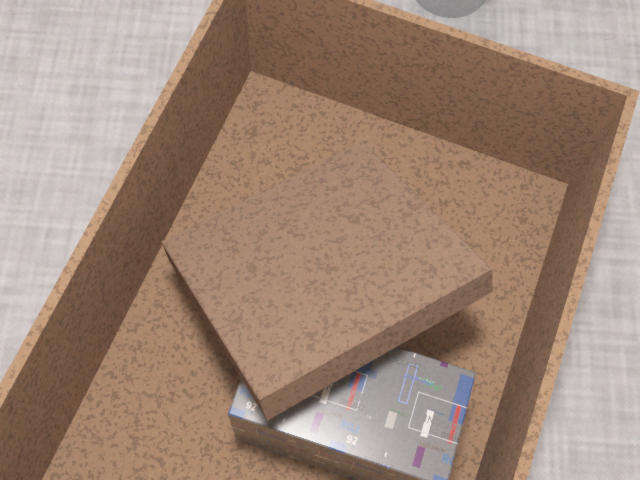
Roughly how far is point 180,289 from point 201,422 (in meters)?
0.091

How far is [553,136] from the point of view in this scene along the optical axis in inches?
22.47

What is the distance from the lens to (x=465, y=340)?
1.861ft

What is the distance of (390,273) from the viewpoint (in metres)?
0.463

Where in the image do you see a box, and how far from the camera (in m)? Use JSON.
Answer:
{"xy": [324, 275], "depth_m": 0.470}

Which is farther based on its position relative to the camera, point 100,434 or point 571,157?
point 571,157

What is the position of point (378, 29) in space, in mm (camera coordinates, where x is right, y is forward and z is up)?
(37, 541, 133)

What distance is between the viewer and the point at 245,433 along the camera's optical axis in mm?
504

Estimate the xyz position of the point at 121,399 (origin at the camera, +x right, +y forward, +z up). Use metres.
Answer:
(-0.126, 0.545, -0.101)

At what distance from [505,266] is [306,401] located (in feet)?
0.637

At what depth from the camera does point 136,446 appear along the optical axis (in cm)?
53.4

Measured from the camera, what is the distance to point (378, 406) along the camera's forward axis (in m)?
0.468

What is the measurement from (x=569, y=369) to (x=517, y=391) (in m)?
0.081

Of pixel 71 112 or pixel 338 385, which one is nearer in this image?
pixel 338 385

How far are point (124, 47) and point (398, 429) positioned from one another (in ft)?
1.200

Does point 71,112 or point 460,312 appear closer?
point 460,312

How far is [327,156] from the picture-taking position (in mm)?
617

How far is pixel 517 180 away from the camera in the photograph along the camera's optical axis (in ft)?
2.017
